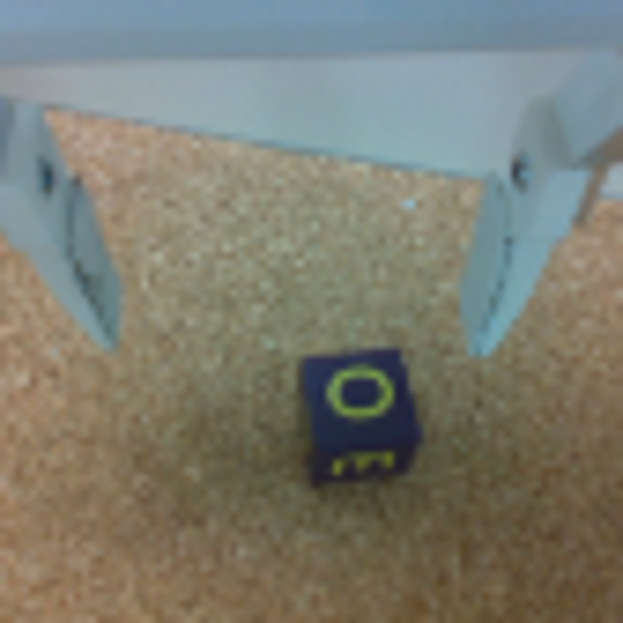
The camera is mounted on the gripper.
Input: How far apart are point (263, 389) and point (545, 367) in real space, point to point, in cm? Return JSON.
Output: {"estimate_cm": 11.2}
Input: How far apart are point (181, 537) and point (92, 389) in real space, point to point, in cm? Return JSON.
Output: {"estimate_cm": 6.7}
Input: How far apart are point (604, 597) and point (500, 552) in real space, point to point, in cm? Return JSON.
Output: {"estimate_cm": 3.6}
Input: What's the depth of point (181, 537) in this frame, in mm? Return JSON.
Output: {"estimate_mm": 265}
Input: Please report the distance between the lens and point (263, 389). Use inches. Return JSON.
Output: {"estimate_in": 11.7}
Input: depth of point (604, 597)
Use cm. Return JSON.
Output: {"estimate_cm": 26.3}
